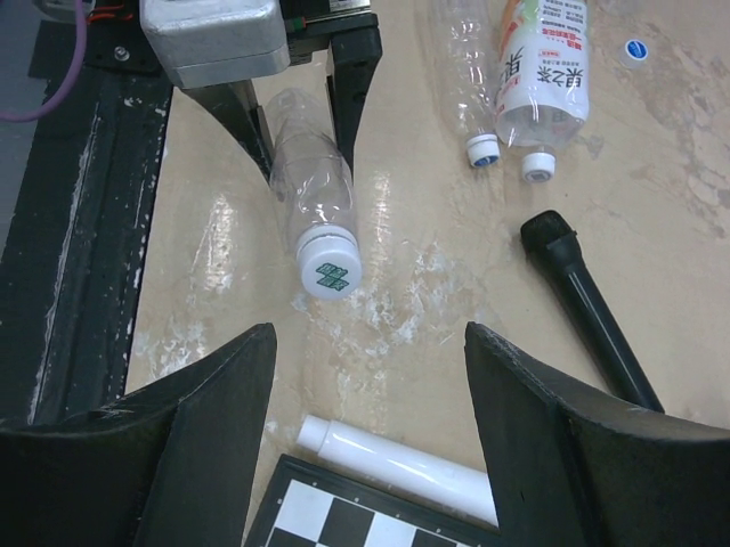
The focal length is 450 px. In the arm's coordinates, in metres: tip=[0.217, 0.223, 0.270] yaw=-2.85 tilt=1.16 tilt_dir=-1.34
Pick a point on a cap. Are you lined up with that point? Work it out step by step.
Cap: pixel (329, 264)
Where the gripper would land if it went straight down: (329, 381)
Error right in the picture ~ -0.012 m
Error up in the picture ~ 0.039 m
Picture right, in the arm's axes = (cos(yaw), sin(yaw)) = (cos(-2.85), sin(-2.85)) = (-0.958, -0.287)
Picture up, in the arm's axes = (-sin(yaw), cos(yaw)) = (0.287, -0.958)
Move = error right * picture right + error up * picture up = -0.012 * (-0.958, -0.287) + 0.039 * (0.287, -0.958) = (0.023, -0.034) m
Target = tip + move = (0.217, 0.223) + (0.023, -0.034) = (0.240, 0.189) m
Distance to move = sqrt(0.023**2 + (-0.034)**2) = 0.041 m
Lined up (within 0.02 m)? 0.041 >= 0.02, so no
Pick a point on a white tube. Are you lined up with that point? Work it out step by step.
White tube: pixel (399, 462)
Where the gripper would land if it went straight down: (329, 381)
Error right in the picture ~ 0.056 m
Error up in the picture ~ -0.064 m
Picture right, in the arm's axes = (cos(yaw), sin(yaw)) = (cos(-2.85), sin(-2.85)) = (-0.958, -0.287)
Picture up, in the arm's axes = (-sin(yaw), cos(yaw)) = (0.287, -0.958)
Move = error right * picture right + error up * picture up = 0.056 * (-0.958, -0.287) + (-0.064) * (0.287, -0.958) = (-0.072, 0.045) m
Target = tip + move = (0.217, 0.223) + (-0.072, 0.045) = (0.145, 0.268) m
Distance to move = sqrt((-0.072)**2 + 0.045**2) = 0.085 m
Lined up (within 0.02 m)? 0.085 >= 0.02, so no
